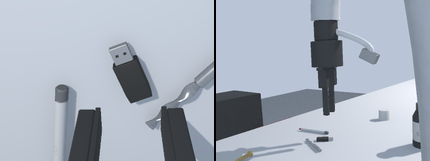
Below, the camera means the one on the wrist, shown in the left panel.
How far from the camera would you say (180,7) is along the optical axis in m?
0.200

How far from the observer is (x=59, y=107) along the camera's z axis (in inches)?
9.12

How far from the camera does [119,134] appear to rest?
25.4 cm

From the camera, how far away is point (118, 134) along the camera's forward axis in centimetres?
25.4

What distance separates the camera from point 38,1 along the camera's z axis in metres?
0.202

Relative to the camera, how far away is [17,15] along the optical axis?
8.16 inches

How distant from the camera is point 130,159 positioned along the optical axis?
26.7 centimetres

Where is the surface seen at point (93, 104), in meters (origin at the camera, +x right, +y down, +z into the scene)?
(-0.009, 0.017, 0.241)

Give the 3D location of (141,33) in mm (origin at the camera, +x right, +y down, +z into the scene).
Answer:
(21, -29, 210)

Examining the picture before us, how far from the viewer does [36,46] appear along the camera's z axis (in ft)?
0.716

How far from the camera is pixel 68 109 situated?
0.244m
